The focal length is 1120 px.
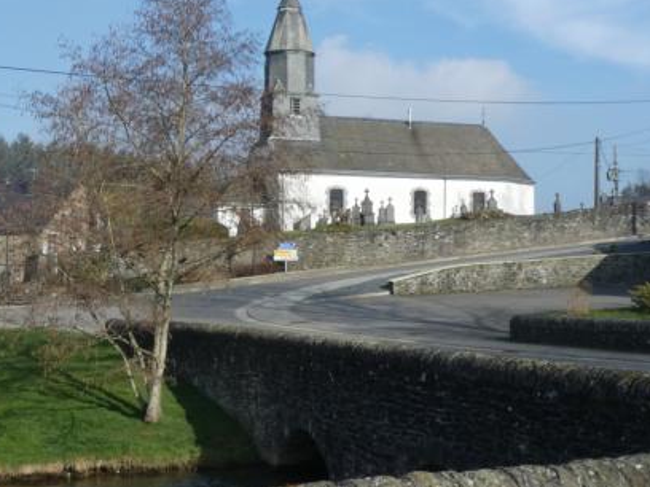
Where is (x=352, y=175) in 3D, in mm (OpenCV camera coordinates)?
(1822, -4376, 72362)

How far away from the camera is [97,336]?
25.0 metres

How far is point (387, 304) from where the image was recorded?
3836 centimetres

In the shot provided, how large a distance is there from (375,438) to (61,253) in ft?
31.5

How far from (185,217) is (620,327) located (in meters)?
9.07

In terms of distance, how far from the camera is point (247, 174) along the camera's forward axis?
2250 cm

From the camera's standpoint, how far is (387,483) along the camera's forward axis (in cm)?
532

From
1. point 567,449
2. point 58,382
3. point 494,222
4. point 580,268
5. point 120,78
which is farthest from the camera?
point 494,222

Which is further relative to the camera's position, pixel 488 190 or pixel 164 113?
pixel 488 190

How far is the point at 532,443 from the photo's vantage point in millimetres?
11252

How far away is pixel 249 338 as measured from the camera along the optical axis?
23.1 metres

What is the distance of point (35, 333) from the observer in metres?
32.8

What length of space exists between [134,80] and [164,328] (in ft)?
18.6

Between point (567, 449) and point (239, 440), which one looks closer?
point (567, 449)

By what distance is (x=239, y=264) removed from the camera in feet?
161

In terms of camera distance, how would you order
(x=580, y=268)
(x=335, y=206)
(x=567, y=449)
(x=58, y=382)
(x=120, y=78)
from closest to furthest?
(x=567, y=449) < (x=120, y=78) < (x=58, y=382) < (x=580, y=268) < (x=335, y=206)

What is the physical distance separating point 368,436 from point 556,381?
18.6 ft

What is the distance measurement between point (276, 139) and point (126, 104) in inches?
121

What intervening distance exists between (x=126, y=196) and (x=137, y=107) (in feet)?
5.80

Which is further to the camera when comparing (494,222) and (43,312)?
(494,222)

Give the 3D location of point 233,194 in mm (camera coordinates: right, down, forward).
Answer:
(-1823, -980, 22835)

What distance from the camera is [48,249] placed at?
23185 mm

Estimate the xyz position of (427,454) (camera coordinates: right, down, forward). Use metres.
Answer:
(1.29, 2.66, 14.03)
